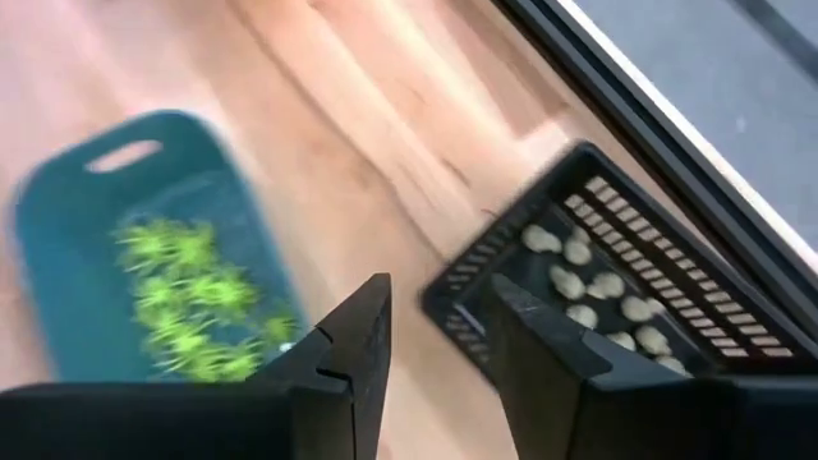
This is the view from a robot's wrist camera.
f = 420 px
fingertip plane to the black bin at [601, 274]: 109 millimetres.
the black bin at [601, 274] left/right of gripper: Right.
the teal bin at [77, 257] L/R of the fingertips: Left.
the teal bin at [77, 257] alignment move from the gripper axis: Left by 185 millimetres / down by 36 millimetres.
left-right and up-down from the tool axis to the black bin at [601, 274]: Right by 97 millimetres / down by 49 millimetres.
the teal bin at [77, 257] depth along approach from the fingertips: 102 millimetres.
